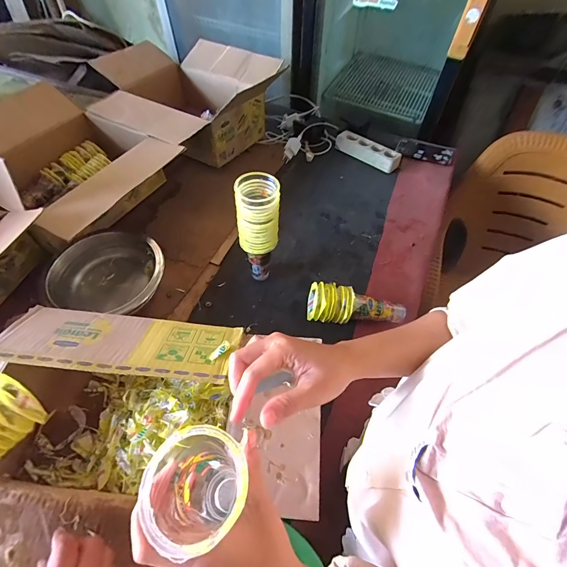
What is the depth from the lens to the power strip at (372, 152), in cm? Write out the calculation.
Edges: (336, 137), (399, 165)
True size across the line of sight ≈ 20.9 cm
Apparent size = √((399 − 336)² + (165 − 137)²) = 69 px
Focal length ≈ 320 px
Distance = focal length × true size / apparent size = 320 × 20.9 / 69 = 96.9 cm
